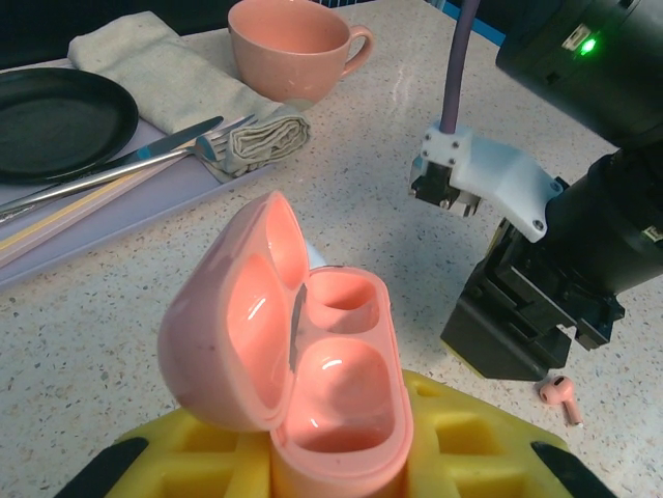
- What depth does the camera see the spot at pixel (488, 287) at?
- 201 millimetres.
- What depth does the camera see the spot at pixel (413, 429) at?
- 66 millimetres.
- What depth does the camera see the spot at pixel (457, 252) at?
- 343 millimetres.
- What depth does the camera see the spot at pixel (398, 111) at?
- 457 millimetres.
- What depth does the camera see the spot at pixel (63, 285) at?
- 269 millimetres.
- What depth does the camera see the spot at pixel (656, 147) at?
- 156 millimetres.
